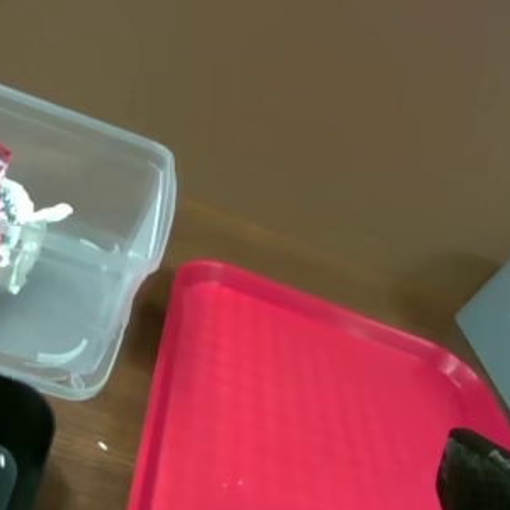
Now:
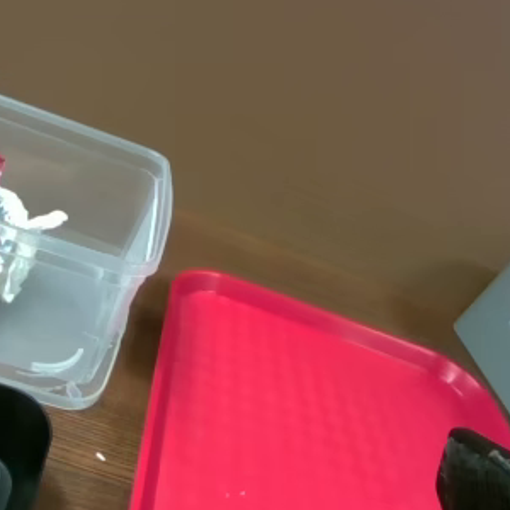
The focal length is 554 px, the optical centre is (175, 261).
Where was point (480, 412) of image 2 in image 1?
[478, 407]
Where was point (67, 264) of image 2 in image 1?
[70, 261]
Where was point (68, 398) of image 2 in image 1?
[72, 389]
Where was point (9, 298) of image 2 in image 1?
[15, 290]
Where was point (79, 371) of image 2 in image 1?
[82, 362]
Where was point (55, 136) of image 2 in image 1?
[60, 129]
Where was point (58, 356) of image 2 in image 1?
[63, 347]
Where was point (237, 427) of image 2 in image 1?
[236, 418]
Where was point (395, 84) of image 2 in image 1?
[401, 76]
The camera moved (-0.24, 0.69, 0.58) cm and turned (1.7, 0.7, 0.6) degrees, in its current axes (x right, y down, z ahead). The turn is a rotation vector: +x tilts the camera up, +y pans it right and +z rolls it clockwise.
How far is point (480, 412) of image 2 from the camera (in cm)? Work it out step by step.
In image 1: (478, 407)
Lens distortion: small
With the camera's turn undone = (478, 407) rotated by (-1.7, -0.7, -0.6) degrees = (473, 421)
Parallax in y = 421 - 412 = 9 px, too small to triangulate
Depth by eye ≈ 47.3 cm
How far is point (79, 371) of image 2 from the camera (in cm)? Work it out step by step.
In image 1: (82, 362)
Lens distortion: small
With the camera's turn undone = (82, 362) rotated by (-1.7, -0.7, -0.6) degrees = (76, 380)
Parallax in y = 380 - 371 = 9 px, too small to triangulate
Depth by eye ≈ 33.5 cm
